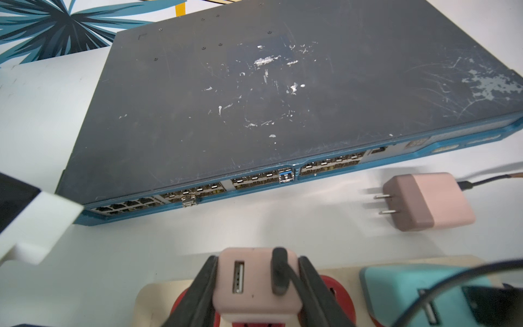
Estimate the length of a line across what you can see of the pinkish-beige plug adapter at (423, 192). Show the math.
Actual size ≈ 4.1 cm
Endpoints: (422, 173), (426, 228)
Apparent size = √((426 - 422)² + (228 - 173)²) = 55 px
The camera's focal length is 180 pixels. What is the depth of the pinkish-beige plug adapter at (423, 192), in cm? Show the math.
Distance = focal length · actual size / apparent size = 180 · 4.1 / 55 = 13.4 cm
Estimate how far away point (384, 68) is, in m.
0.190
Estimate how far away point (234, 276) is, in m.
0.087
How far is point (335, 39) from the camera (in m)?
0.223
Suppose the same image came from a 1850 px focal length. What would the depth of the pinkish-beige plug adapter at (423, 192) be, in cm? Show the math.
Distance = focal length · actual size / apparent size = 1850 · 4.1 / 55 = 137.9 cm
